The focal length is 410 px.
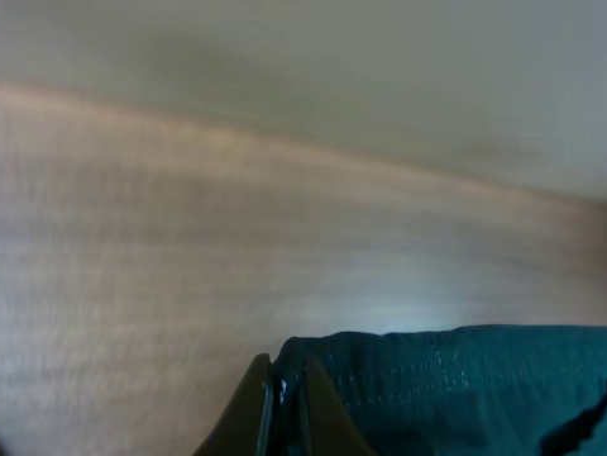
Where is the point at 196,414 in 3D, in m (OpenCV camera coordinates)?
(-0.059, 0.103, 0.224)

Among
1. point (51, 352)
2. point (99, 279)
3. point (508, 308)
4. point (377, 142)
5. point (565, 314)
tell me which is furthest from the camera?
point (565, 314)

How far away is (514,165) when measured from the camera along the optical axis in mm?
436

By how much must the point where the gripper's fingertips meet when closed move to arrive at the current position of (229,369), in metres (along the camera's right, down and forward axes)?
(-0.040, 0.050, 0.148)

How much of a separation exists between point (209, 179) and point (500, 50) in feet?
0.692

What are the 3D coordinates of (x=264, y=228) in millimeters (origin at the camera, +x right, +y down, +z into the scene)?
(-28, 0, 293)

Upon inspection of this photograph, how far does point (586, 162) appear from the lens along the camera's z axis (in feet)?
1.491

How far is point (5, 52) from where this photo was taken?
22.1 cm

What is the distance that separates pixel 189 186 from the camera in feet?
0.906

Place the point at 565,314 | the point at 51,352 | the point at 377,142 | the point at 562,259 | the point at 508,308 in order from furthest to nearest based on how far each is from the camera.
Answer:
the point at 562,259
the point at 565,314
the point at 508,308
the point at 377,142
the point at 51,352

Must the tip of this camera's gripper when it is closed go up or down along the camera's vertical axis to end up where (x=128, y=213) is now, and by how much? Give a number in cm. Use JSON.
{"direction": "up", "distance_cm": 4.3}

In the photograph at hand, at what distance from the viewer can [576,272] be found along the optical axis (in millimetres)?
486

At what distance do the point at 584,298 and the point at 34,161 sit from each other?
0.548m

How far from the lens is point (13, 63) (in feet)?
0.749

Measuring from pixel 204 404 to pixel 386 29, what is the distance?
0.787 ft

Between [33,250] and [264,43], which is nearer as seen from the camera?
[33,250]

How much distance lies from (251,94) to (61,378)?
0.203 meters

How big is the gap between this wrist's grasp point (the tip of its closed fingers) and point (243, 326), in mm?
168

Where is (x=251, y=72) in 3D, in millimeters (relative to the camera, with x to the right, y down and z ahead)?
(-34, -99, 261)

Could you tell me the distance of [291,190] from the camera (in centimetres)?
31.9

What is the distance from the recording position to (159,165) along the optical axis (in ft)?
0.889

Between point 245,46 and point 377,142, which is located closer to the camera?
point 245,46

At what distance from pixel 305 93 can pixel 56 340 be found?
21.4cm

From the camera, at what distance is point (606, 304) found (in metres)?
0.494

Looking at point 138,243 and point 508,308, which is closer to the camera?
point 138,243

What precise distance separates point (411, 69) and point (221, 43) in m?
0.127

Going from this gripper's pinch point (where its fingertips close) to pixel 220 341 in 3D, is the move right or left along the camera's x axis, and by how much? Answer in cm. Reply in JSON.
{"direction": "left", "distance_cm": 4.6}
